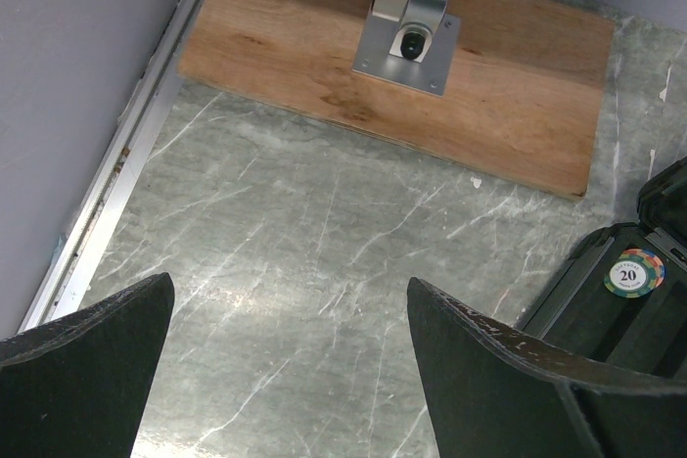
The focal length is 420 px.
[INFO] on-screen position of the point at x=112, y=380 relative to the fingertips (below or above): Below.
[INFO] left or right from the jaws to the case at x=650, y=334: Right.
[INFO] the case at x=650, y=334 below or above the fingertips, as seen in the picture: Below.
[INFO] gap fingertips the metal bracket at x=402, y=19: 34 cm.
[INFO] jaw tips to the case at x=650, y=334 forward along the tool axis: 9 cm.
